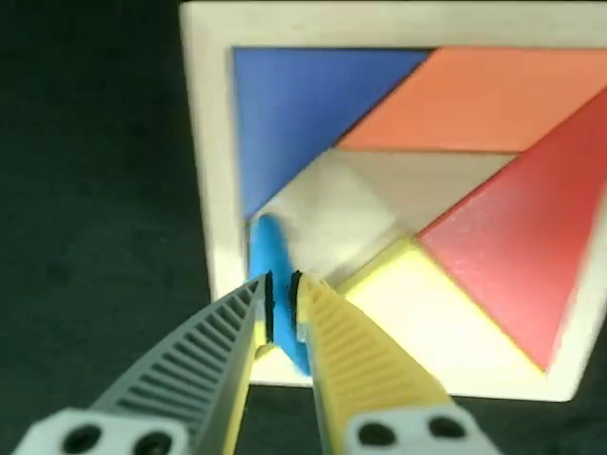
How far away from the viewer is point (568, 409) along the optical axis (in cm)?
15.7

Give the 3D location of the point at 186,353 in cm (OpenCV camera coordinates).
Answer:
(-2.3, 2.8, 9.3)

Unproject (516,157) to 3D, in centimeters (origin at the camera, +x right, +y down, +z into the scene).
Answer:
(6.3, -1.8, 12.2)

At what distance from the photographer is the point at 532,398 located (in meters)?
0.15

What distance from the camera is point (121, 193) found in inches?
5.38

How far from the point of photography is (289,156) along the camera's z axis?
0.12m

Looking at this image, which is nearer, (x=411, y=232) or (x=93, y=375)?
(x=411, y=232)

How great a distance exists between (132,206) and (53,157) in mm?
27

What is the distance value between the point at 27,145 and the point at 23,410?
0.12 m

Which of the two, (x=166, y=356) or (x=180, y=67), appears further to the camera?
(x=180, y=67)

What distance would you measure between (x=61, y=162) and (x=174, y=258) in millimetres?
46

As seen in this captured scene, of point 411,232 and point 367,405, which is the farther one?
point 411,232

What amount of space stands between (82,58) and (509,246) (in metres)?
0.14

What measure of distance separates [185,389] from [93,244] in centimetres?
8.1

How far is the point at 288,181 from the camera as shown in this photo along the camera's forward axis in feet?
0.42

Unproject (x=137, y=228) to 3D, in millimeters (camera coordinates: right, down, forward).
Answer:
(-51, 2, 142)

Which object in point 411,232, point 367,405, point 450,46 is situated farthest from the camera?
point 411,232

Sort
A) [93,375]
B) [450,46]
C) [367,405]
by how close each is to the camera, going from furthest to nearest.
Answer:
1. [93,375]
2. [450,46]
3. [367,405]

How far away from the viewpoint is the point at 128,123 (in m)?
0.13

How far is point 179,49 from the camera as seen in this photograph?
0.12 m

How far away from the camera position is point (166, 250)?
145 millimetres

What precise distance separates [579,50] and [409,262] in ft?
0.23

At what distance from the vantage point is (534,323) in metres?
0.14
